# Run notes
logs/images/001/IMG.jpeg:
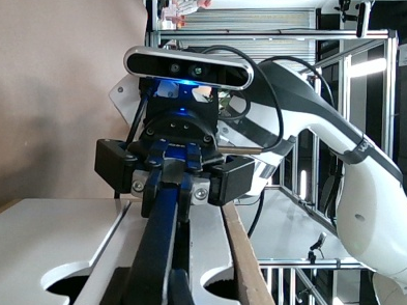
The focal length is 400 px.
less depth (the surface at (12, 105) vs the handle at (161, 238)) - The handle at (161, 238)
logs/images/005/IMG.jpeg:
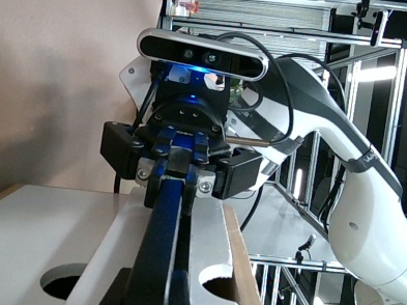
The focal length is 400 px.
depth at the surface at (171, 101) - 33 centimetres
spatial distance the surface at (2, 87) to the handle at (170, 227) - 23 centimetres
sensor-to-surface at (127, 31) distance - 84 centimetres
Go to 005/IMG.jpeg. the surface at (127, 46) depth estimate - 87 centimetres
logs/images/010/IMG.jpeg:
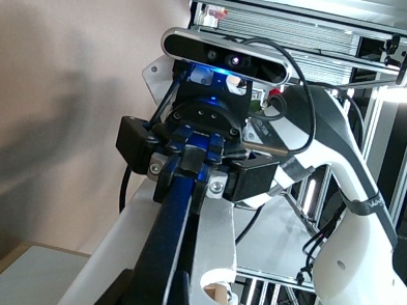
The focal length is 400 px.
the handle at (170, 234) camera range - 17 centimetres
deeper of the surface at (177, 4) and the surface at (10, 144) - The surface at (177, 4)
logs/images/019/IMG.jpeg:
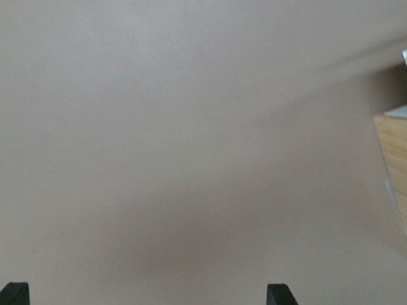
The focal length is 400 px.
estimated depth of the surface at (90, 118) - 60 centimetres
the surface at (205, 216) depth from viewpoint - 64 centimetres
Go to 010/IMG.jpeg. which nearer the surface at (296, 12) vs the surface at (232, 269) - The surface at (232, 269)
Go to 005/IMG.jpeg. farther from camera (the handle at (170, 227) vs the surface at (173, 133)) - The surface at (173, 133)
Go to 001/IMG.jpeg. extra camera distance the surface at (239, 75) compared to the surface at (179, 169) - 5 centimetres
